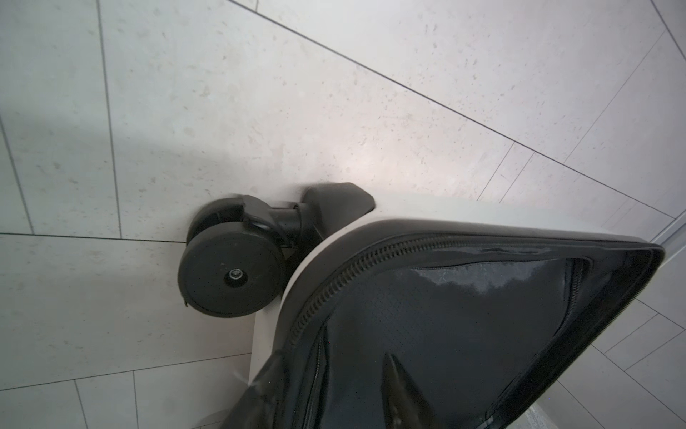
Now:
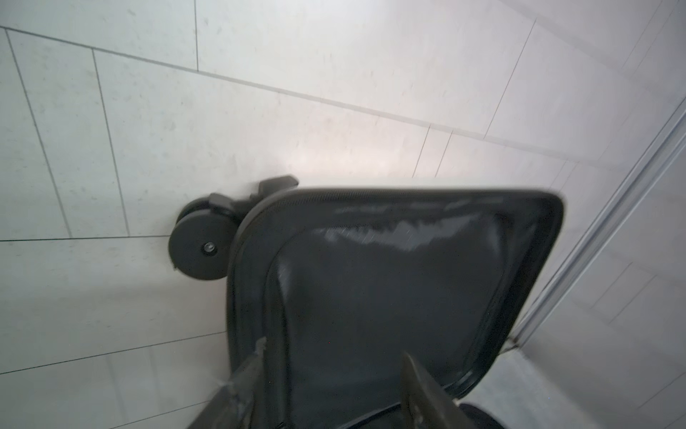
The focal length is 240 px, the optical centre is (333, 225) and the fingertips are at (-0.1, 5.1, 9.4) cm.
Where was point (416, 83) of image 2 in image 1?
[519, 83]
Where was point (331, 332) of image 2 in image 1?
[373, 387]
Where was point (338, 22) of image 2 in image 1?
out of view
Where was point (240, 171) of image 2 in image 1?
[286, 168]
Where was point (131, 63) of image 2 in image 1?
out of view
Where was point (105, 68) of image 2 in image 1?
out of view
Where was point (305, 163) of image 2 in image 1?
[366, 167]
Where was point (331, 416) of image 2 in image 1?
out of view
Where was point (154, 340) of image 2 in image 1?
[140, 364]
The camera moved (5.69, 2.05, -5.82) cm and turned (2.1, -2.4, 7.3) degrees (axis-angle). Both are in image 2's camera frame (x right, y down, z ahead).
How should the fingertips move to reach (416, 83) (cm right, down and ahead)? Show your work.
Match in image 1: (519, 83)
Lens distortion: small
Without the rotation = (519, 83) rotated by (-2.1, 2.4, -7.3) degrees = (512, 67)
Disparity in x = 512 − 416 = 96 px
Pixels from centre = 512 − 333 = 179 px
Depth = (focal length × move right − pixels from centre × move ahead) ÷ disparity = (240 × 5.69 − 179 × (-5.82)) ÷ 96 = (1365.6 − (-1041.78)) ÷ 96 = 2407.38 ÷ 96 = 25.1 cm
Right of the camera ≈ 8.7 cm
Down from the camera ≈ -14.0 cm
Offset = (right, down, depth) − fingertips = (8.7, -14.0, 25.1) − (-0.1, 5.1, 9.4) = (8.8, -19.1, 15.7) cm
Between the fingers? no
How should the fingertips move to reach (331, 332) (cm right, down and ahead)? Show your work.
Match in image 1: (373, 387)
Lens distortion: small
Without the rotation = (373, 387) rotated by (-2.1, 2.4, -7.3) degrees = (406, 394)
Disparity in x = 406 − 331 = 75 px
Pixels from centre = 406 − 333 = 73 px
Depth = (focal length × move right − pixels from centre × move ahead) ÷ disparity = (240 × 5.69 − 73 × (-5.82)) ÷ 75 = (1365.6 − (-424.86)) ÷ 75 = 1790.46 ÷ 75 = 23.9 cm
Right of the camera ≈ -0.1 cm
Down from the camera ≈ 9.9 cm
Offset = (right, down, depth) − fingertips = (-0.1, 9.9, 23.9) − (-0.1, 5.1, 9.4) = (0.0, 4.8, 14.5) cm
Between the fingers? no
